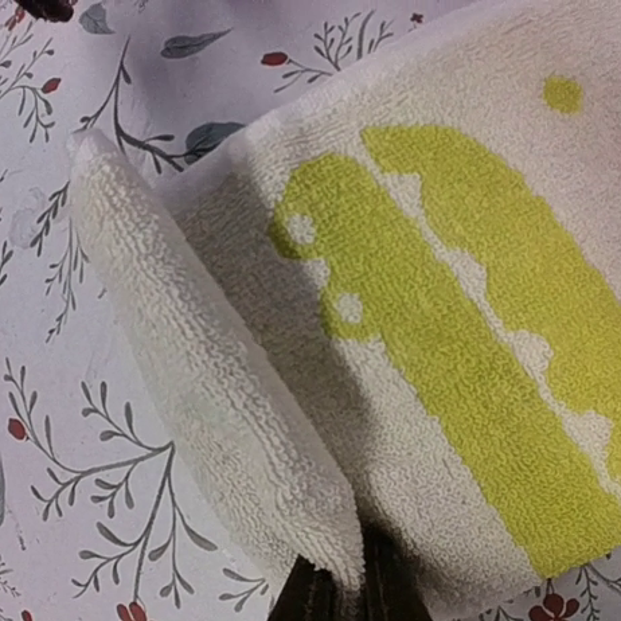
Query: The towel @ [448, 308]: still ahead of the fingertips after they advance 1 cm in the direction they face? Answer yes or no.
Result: yes
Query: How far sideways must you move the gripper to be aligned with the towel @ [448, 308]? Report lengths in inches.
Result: The lateral offset of the towel @ [448, 308] from the gripper fingertips is 0.8 in to the right.
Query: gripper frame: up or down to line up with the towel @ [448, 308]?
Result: For pointing at the towel @ [448, 308], the required vertical shift in gripper coordinates is up.
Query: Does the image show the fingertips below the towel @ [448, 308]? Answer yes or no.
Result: Yes.
